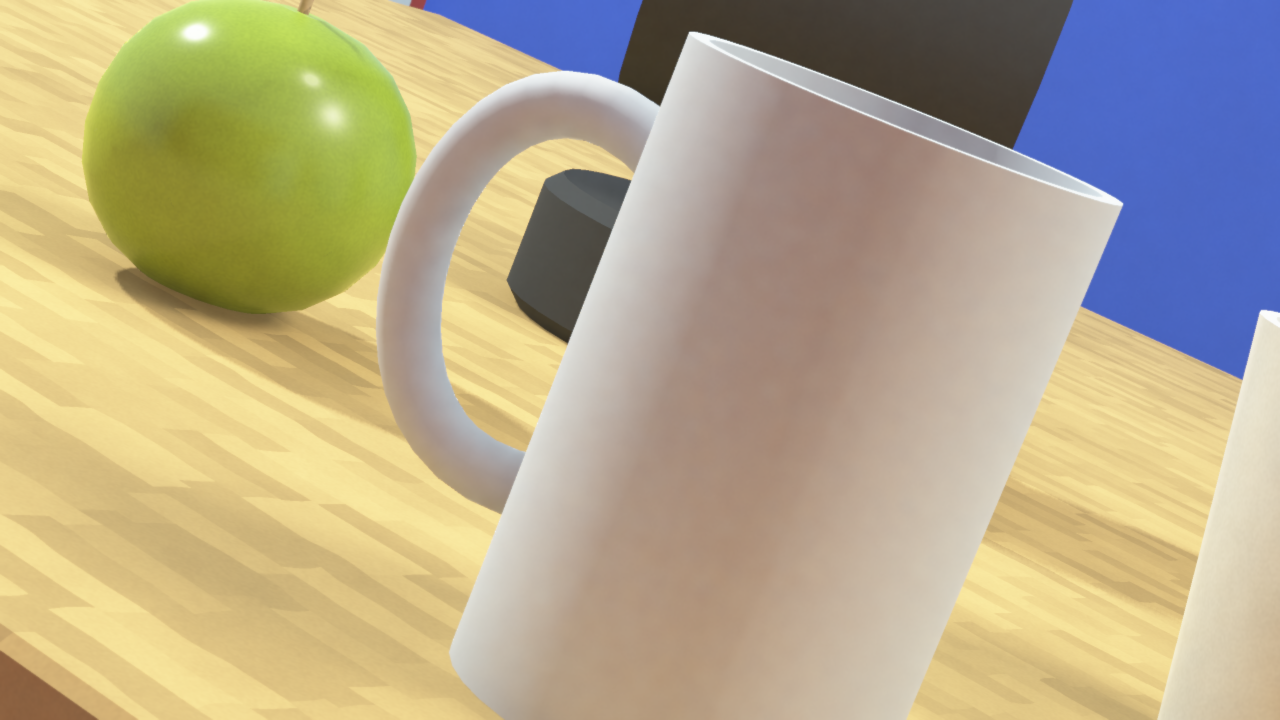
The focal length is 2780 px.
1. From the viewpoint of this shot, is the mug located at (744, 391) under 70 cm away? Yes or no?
Yes
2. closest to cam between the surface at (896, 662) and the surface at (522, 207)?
The closer one is the surface at (896, 662).
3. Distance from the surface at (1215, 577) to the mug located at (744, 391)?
Around 14.3 cm, point to point.
